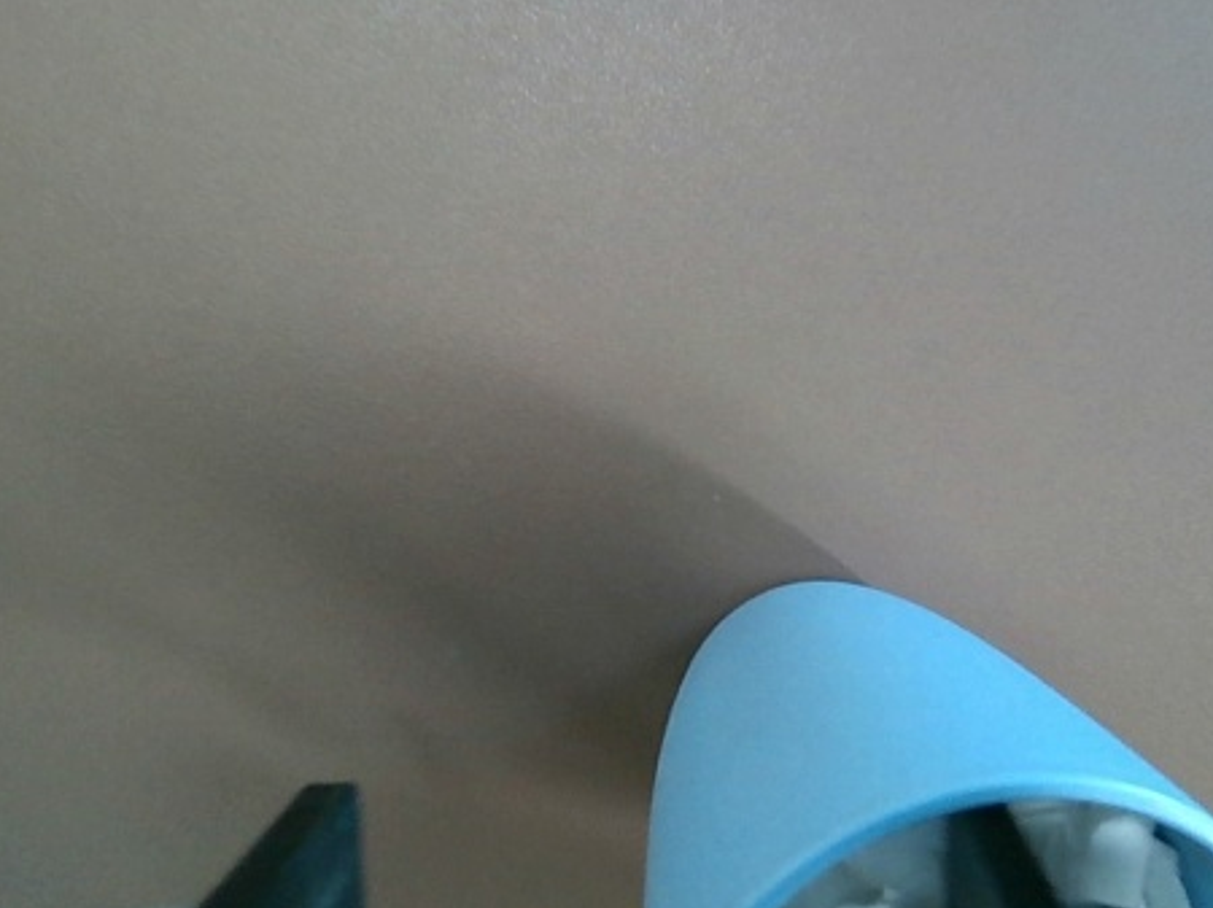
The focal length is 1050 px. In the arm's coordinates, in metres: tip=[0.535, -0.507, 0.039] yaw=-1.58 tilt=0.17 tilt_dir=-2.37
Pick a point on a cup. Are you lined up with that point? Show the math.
Cup: pixel (874, 771)
Spot straight below the gripper: (654, 810)
Error right in the image ≈ 0.027 m
Error up in the image ≈ 0.022 m
Image right, in the arm's axes = (cos(yaw), sin(yaw)) = (cos(-1.58), sin(-1.58)) = (-0.009, -1.000)
Image up, in the arm's axes = (-sin(yaw), cos(yaw)) = (1.000, -0.009)
Move = error right × image right + error up × image up = 0.027 × (-0.009, -1.000) + 0.022 × (1.000, -0.009) = (0.022, -0.027) m
Goal = tip + move = (0.535, -0.507) + (0.022, -0.027) = (0.557, -0.534) m
Length of the move = √(0.022² + (-0.027)²) = 0.035 m
Lined up (within 0.02 m)? 0.035 ≥ 0.02, so no
